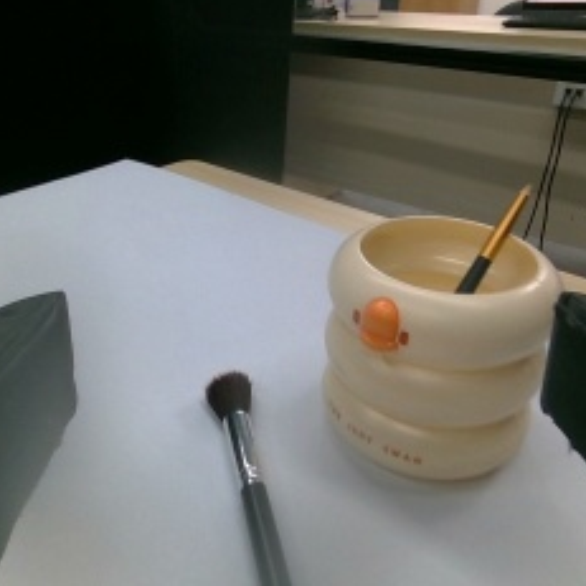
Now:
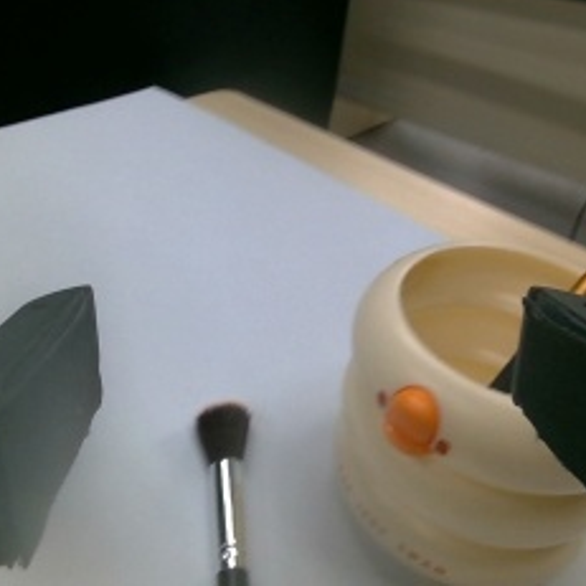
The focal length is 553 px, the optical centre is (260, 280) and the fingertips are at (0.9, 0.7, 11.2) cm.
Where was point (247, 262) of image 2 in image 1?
[231, 280]
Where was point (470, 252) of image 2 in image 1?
[411, 224]
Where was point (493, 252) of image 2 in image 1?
[433, 222]
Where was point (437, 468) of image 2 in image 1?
[403, 362]
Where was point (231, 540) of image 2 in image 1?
[247, 465]
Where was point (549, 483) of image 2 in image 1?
[497, 353]
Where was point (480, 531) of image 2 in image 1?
[446, 414]
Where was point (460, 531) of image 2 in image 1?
[430, 418]
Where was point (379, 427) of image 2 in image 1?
[357, 346]
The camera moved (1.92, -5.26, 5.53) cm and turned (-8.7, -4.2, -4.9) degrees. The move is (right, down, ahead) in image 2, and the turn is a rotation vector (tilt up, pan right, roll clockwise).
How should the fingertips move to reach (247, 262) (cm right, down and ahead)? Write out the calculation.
Match in image 1: (231, 280)
Lens distortion: small
Without the rotation = (231, 280) rotated by (8.7, 4.2, 4.9) degrees = (275, 195)
Parallax in y = 195 − 262 = -67 px
Pixels from centre = 195 − 280 = -85 px
Depth = (focal length × move down − pixels from centre × move ahead) ÷ parallax = (553 × (-5.26) − (-85) × 5.53) ÷ (-67) = (-2908.78 − (-470.05)) ÷ (-67) = -2438.73 ÷ (-67) = 36.4 cm
Right of the camera = (x − centre x) × depth ÷ focal length = (247 − 260) × 36.4 ÷ 553 = -0.9 cm
Down from the camera = (y − centre y) × depth ÷ focal length = (262 − 280) × 36.4 ÷ 553 = -1.2 cm
From the fingertips = (right, down, depth) − fingertips = (-0.9, -1.2, 36.4) − (0.9, 0.7, 11.2) = (-1.8, -1.9, 25.2) cm
Between the fingers? no
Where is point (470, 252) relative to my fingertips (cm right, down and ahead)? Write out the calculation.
Match in image 1: (411, 224)
Lens distortion: small
Without the rotation = (411, 224) rotated by (8.7, 4.2, 4.9) degrees = (468, 151)
Parallax in y = 151 − 252 = -101 px
Pixels from centre = 151 − 280 = -129 px
Depth = (focal length × move down − pixels from centre × move ahead) ÷ parallax = (553 × (-5.26) − (-129) × 5.53) ÷ (-101) = (-2908.78 − (-713.37)) ÷ (-101) = -2195.41 ÷ (-101) = 21.7 cm
Right of the camera = (x − centre x) × depth ÷ focal length = (470 − 260) × 21.7 ÷ 553 = 8.2 cm
Down from the camera = (y − centre y) × depth ÷ focal length = (252 − 280) × 21.7 ÷ 553 = -1.1 cm
From the fingertips = (right, down, depth) − fingertips = (8.2, -1.1, 21.7) − (0.9, 0.7, 11.2) = (7.3, -1.8, 10.5) cm
Between the fingers? no
